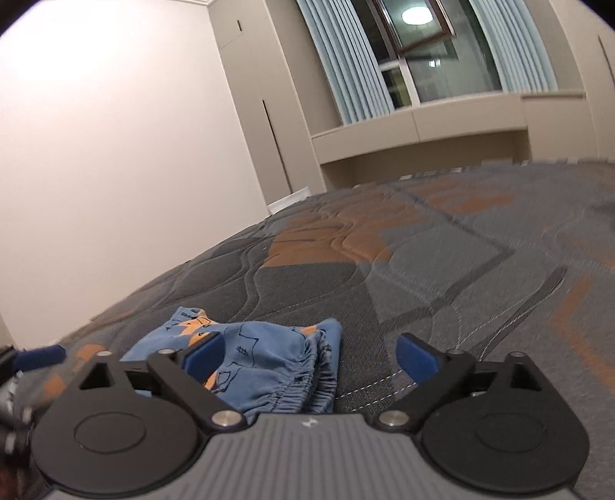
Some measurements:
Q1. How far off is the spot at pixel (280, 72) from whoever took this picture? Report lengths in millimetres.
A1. 1621mm

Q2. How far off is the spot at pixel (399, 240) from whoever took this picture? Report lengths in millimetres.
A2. 461mm

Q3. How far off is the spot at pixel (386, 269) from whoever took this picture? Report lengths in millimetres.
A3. 374mm

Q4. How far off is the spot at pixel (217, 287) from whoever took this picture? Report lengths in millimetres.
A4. 505mm

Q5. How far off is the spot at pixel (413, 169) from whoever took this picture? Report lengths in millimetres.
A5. 1885mm

